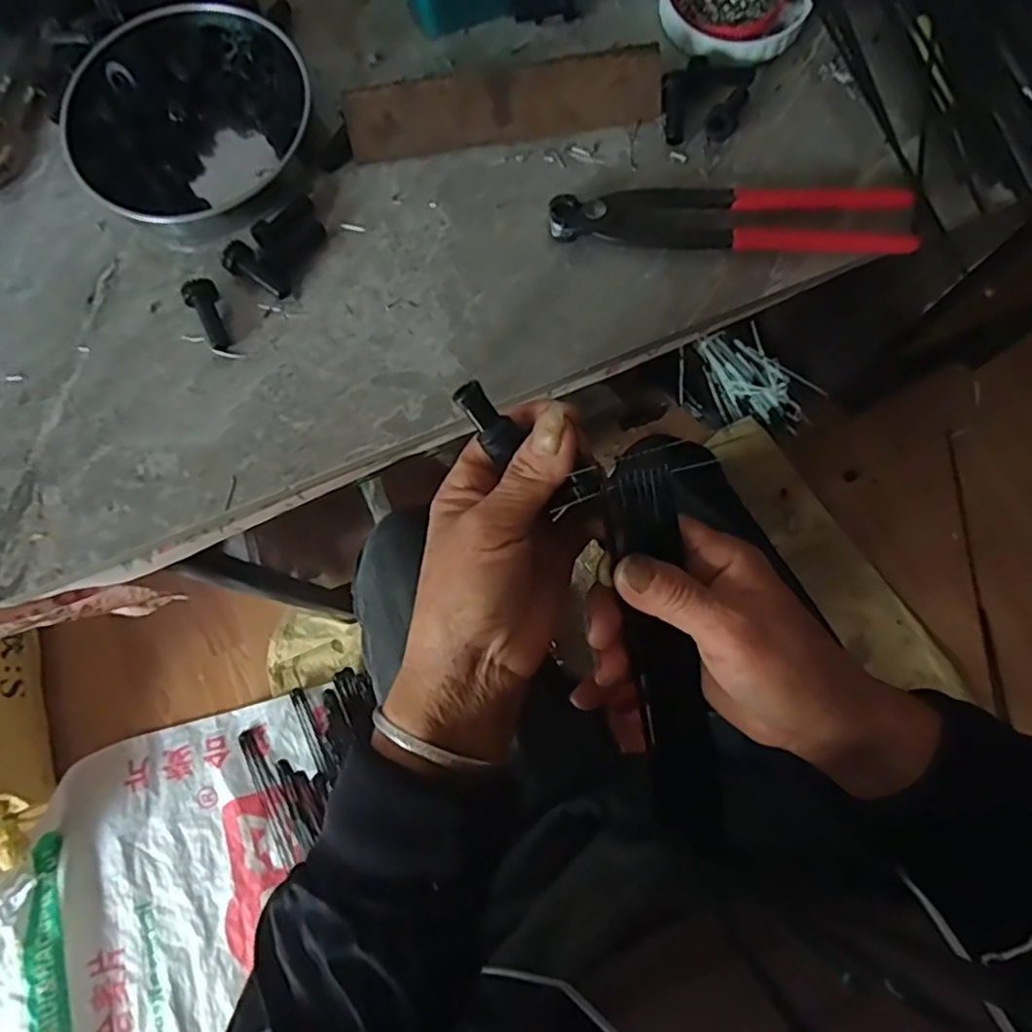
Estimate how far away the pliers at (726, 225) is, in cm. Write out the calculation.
Opposite edges: (549, 230), (913, 232)
Physical span across the line of sight ≈ 20.0 cm
Apparent span = √((913 - 549)² + (232 - 230)²) = 364 px
Focal length ≈ 650 px
Distance = focal length · physical span / apparent span = 650 · 20.0 / 364 = 35.7 cm
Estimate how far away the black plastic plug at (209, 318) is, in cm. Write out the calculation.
Opposite edges: (192, 279), (228, 351)
Physical span across the line of sight ≈ 4.4 cm
Apparent span = √((228 - 192)² + (351 - 279)²) = 80 px
Distance = focal length · physical span / apparent span = 650 · 4.4 / 80 = 35.8 cm
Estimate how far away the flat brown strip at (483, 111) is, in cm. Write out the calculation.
Opposite edges: (345, 123), (662, 76)
Physical span across the line of sight ≈ 18.4 cm
Apparent span = √((662 - 345)² + (123 - 76)²) = 320 px
Distance = focal length · physical span / apparent span = 650 · 18.4 / 320 = 37.4 cm
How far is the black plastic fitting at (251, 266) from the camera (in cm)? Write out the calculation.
Opposite edges: (225, 248), (287, 297)
Physical span across the line of sight ≈ 4.4 cm
Apparent span = √((287 - 225)² + (297 - 248)²) = 79 px
Distance = focal length · physical span / apparent span = 650 · 4.4 / 79 = 36.2 cm
